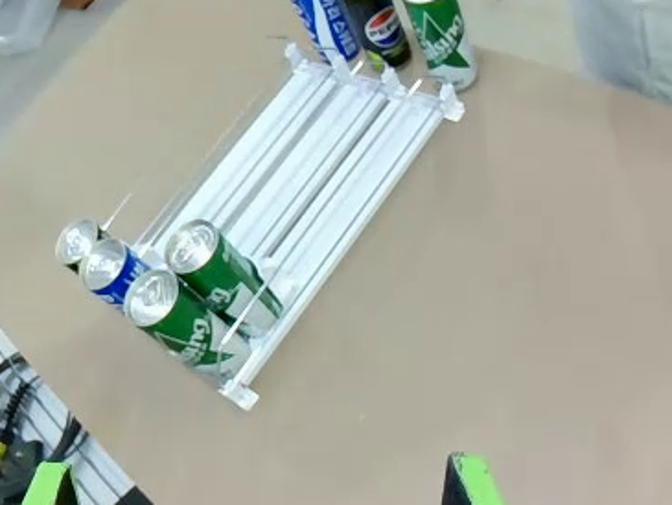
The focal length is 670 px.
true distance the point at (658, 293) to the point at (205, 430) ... 42.6 centimetres
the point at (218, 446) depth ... 59.2 centimetres
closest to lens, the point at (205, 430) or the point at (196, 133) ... The point at (205, 430)
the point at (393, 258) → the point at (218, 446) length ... 24.0 centimetres
